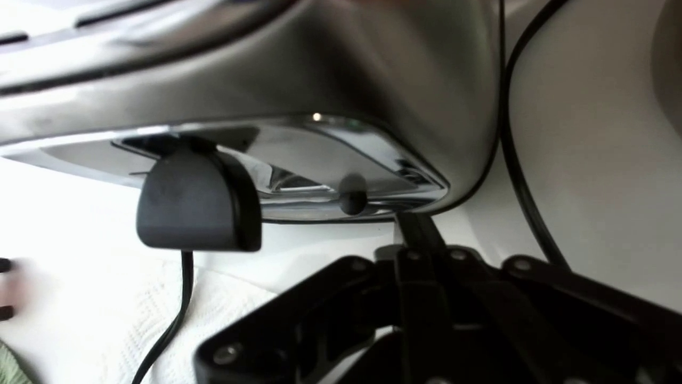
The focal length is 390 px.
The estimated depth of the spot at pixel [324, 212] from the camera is 19.9 cm.
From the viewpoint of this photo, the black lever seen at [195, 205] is 10.7 cm away.
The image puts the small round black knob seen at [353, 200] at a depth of 17.9 cm.
